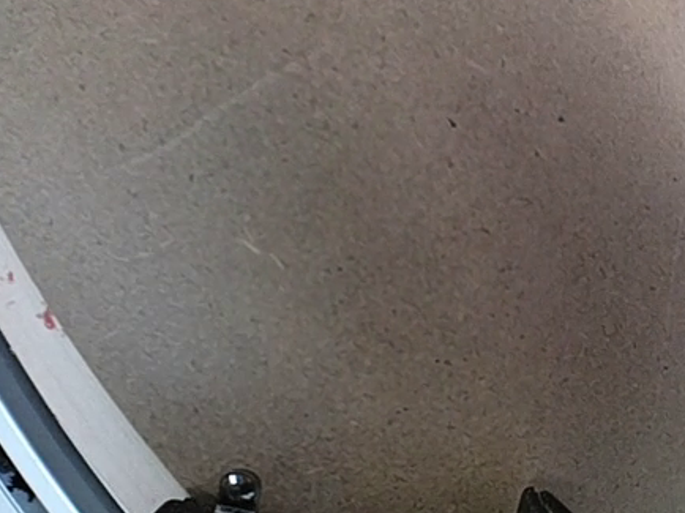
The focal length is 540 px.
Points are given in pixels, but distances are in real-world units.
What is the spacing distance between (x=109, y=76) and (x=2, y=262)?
4.4cm

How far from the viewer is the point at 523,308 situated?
0.098 metres

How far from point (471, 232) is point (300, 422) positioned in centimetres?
4.8

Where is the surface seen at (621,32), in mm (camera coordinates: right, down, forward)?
(60, -48, 98)

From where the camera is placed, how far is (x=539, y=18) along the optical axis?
9.7 centimetres

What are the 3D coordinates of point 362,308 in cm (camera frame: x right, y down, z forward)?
(0.4, 0.9, 9.7)

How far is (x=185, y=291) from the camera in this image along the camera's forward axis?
97 millimetres

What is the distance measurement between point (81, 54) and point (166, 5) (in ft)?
0.066

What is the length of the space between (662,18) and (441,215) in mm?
71

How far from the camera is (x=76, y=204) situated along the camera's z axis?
96 millimetres

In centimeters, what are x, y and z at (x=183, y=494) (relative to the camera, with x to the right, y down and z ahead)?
(-3.2, 4.8, 9.7)

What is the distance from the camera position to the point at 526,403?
99 mm

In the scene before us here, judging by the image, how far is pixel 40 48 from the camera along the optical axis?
0.311ft

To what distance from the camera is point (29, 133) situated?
9.5 cm

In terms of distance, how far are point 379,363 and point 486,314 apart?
22 mm

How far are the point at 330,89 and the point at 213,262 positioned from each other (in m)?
0.039

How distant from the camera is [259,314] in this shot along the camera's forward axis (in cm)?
9.7

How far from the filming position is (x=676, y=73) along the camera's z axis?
98 mm
